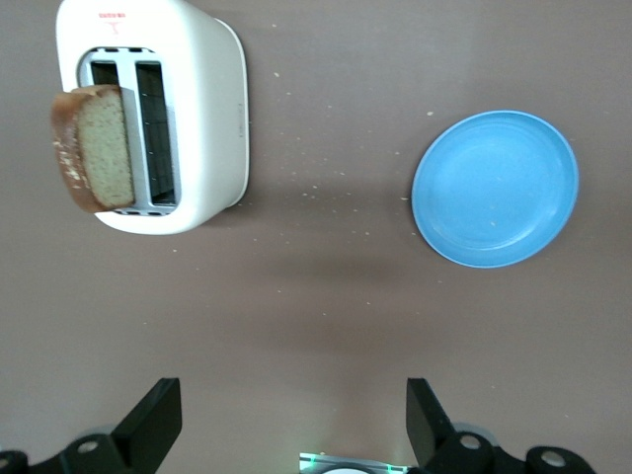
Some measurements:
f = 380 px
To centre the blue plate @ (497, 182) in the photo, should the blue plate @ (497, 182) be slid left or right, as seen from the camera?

left

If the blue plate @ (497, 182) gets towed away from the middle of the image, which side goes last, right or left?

left

